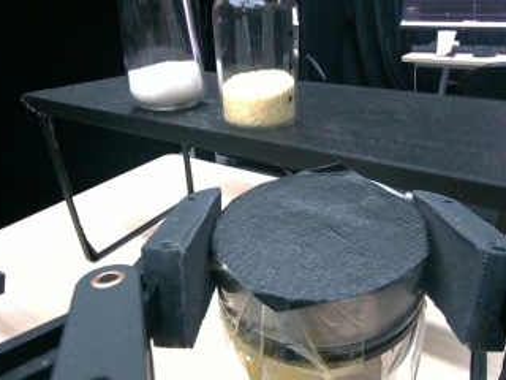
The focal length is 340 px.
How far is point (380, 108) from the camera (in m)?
0.30
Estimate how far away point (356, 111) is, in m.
0.29
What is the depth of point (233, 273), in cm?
6.5
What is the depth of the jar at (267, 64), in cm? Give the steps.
Actual size ~ 5.4 cm
Edge pixels: (217, 64), (296, 64)
Size in the image = 296 - 217 = 79 px
Distance = focal length * actual size / size in the image = 340 * 5.4 / 79 = 23.2 cm
